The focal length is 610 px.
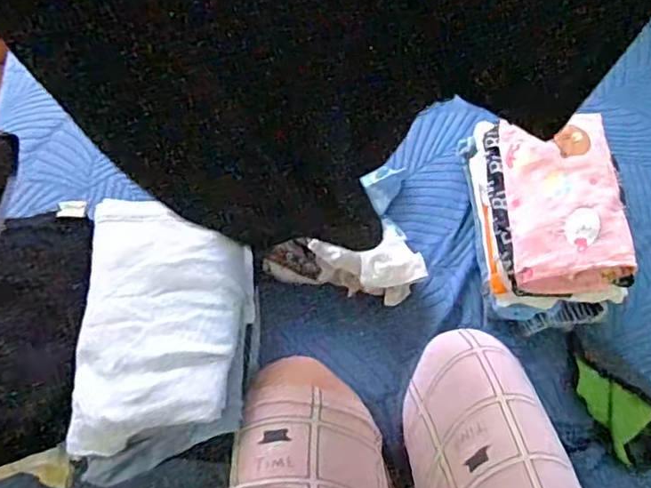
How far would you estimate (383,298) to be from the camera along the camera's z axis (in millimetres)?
832

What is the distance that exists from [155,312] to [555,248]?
0.43m

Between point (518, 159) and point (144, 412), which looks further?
point (518, 159)

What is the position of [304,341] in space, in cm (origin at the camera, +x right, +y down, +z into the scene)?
(-2.2, 12.9, 83.6)

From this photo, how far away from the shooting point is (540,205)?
0.68 metres

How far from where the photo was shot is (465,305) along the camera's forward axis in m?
0.81

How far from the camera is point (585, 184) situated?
0.68m

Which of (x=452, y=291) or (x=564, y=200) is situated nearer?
(x=564, y=200)

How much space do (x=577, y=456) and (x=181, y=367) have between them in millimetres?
487

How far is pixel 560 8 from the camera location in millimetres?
273

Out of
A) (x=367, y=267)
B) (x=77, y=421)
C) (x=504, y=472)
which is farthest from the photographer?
(x=367, y=267)

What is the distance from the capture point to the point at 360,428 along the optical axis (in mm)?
689

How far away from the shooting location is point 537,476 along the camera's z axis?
0.58 metres

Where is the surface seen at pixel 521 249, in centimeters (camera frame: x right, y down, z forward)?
(22.5, 0.5, 67.3)

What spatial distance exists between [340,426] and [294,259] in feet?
0.80

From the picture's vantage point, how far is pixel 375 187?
0.89 metres

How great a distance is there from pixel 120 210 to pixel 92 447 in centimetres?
25.4

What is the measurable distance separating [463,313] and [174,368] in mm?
369

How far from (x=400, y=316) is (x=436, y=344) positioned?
0.09 meters

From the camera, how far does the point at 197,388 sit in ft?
2.13

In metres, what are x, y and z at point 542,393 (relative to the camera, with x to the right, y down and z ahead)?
(0.282, 0.193, 0.762)

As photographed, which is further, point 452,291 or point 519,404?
point 452,291

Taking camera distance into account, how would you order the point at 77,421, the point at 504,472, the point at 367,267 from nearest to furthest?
the point at 504,472
the point at 77,421
the point at 367,267
